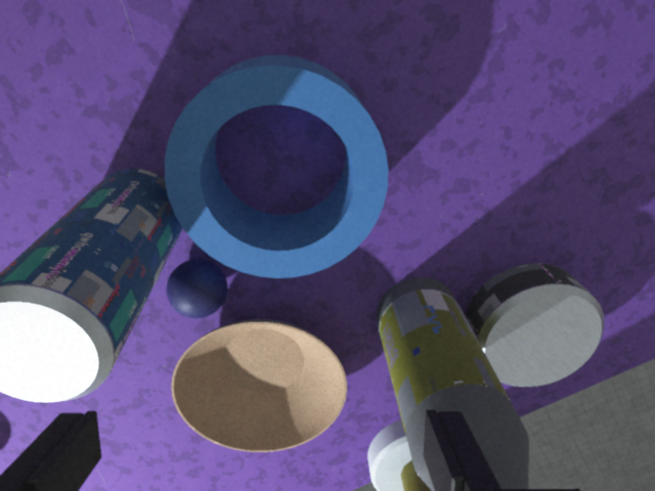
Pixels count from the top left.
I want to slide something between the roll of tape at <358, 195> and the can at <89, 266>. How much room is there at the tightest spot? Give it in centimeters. 1.0
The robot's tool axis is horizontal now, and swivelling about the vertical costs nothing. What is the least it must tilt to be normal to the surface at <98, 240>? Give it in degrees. 0
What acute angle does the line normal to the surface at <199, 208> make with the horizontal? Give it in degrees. 90
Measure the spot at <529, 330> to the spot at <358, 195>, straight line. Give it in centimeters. 15.4
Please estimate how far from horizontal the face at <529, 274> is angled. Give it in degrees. 90
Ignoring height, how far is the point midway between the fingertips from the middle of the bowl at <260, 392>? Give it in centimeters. 13.8
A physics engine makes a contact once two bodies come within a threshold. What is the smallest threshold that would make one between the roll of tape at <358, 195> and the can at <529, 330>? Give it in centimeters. 10.7
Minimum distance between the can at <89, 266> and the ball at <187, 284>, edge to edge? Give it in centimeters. 1.1
